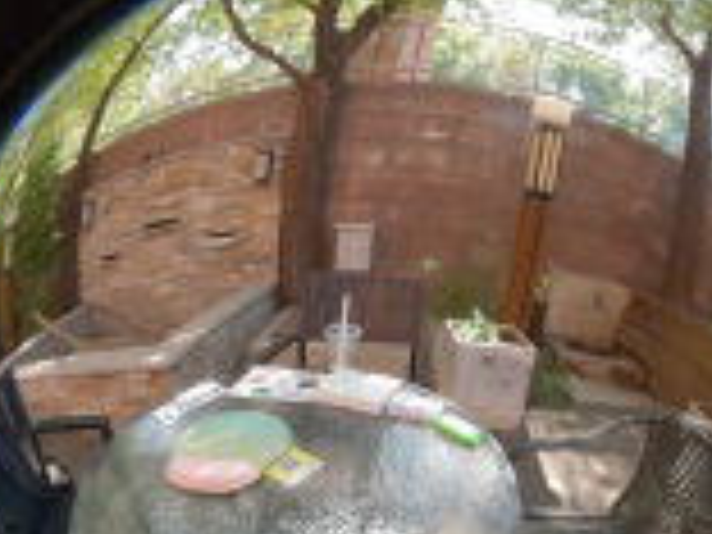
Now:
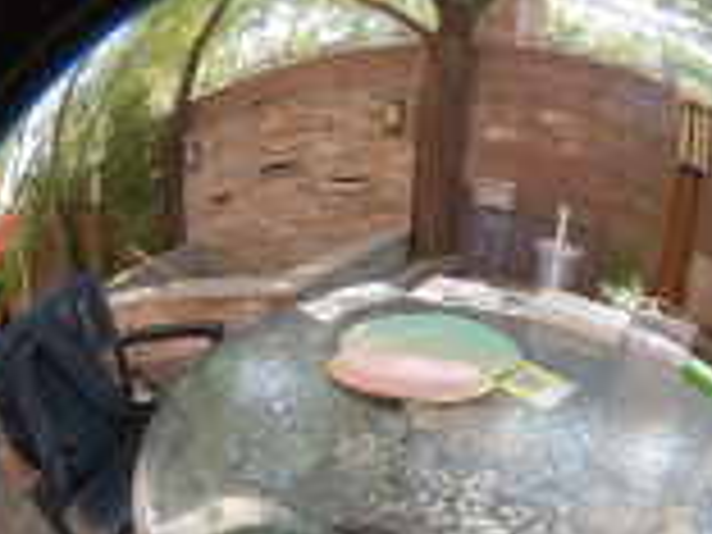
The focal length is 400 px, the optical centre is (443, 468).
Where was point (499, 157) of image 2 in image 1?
[361, 199]
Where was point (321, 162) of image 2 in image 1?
[198, 217]
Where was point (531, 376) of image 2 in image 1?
[291, 459]
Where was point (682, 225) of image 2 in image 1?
[526, 251]
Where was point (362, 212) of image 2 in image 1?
[233, 266]
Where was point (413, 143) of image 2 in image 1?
[279, 193]
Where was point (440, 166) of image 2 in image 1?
[303, 215]
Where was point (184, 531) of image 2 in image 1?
out of view
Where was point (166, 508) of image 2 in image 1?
out of view
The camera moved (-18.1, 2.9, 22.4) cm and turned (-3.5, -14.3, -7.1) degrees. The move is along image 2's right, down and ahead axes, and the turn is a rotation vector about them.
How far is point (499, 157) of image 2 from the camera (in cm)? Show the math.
In image 1: (361, 199)
Lens distortion: too large to triangulate
Depth by eye ~ 252.4 cm
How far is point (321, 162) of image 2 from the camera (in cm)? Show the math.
In image 1: (198, 217)
Lens distortion: too large to triangulate
Depth by eye ~ 252.8 cm
